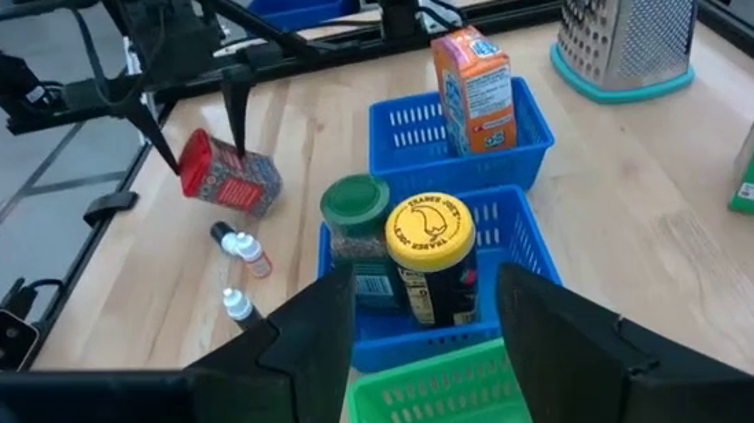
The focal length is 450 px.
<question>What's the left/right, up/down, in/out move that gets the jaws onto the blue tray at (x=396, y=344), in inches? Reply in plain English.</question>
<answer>The hand-frame displacement from the fingertips to the blue tray at (x=396, y=344) is 0.1 in left, 4.3 in down and 4.6 in forward.</answer>
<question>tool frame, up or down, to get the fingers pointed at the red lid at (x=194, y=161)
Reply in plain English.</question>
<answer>In the gripper's own frame, pointing straight at the red lid at (x=194, y=161) requires the gripper to move down.</answer>
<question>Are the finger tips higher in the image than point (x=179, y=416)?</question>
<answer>Yes.</answer>
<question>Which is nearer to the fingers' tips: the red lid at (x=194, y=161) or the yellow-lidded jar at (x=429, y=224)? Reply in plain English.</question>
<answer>Comparing distances from the fingertips to the red lid at (x=194, y=161) and to the yellow-lidded jar at (x=429, y=224), the shorter one belongs to the yellow-lidded jar.</answer>
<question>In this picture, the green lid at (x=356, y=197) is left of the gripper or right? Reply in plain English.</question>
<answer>The green lid at (x=356, y=197) lies to the gripper's left.</answer>
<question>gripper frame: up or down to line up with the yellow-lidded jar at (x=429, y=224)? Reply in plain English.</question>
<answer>To aim directly at the yellow-lidded jar at (x=429, y=224), the end effector must shift, in its own frame, down.</answer>
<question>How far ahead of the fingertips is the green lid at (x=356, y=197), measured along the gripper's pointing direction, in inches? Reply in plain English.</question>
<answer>Only counting the approach direction, the green lid at (x=356, y=197) is forward of the fingertip plane by 6.5 in.</answer>
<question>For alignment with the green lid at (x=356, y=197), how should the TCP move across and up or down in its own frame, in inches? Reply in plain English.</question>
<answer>Aligning the claw with the green lid at (x=356, y=197) in the tool frame takes 1.1 in left and 1.4 in down.</answer>
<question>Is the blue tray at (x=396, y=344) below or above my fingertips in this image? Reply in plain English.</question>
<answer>The blue tray at (x=396, y=344) appears below the fingertips in the image.</answer>
